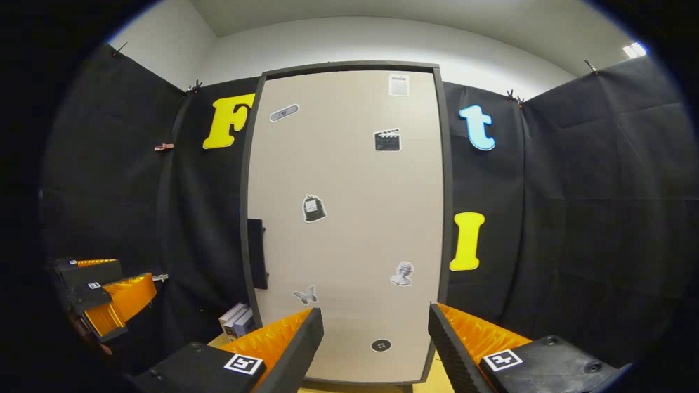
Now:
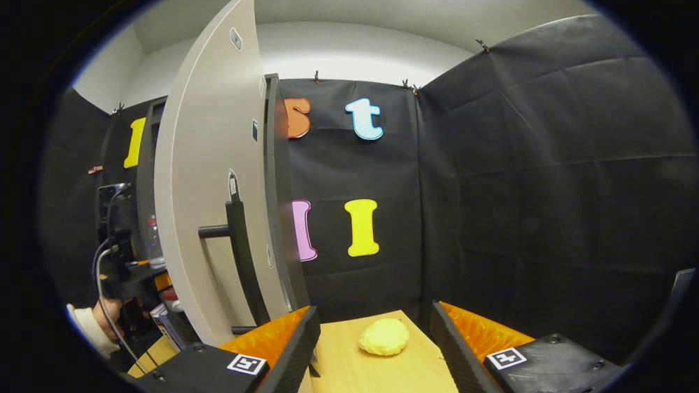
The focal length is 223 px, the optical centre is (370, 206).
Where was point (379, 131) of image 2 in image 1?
[491, 142]
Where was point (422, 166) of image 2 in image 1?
[528, 182]
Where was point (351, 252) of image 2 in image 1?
[452, 265]
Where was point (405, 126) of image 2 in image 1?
[512, 139]
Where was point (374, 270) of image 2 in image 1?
[467, 286]
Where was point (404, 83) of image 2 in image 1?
[509, 94]
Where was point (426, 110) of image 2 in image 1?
[532, 125]
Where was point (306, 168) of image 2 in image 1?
hidden
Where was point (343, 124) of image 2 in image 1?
[457, 130]
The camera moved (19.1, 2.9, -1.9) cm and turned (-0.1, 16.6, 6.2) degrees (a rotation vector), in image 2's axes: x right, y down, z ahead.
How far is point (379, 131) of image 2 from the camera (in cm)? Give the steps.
Match in image 1: (491, 142)
Lens distortion: too large to triangulate
Depth ≈ 98.9 cm
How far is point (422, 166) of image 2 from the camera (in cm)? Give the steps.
Match in image 1: (528, 182)
Lens distortion: too large to triangulate
Depth ≈ 103.3 cm
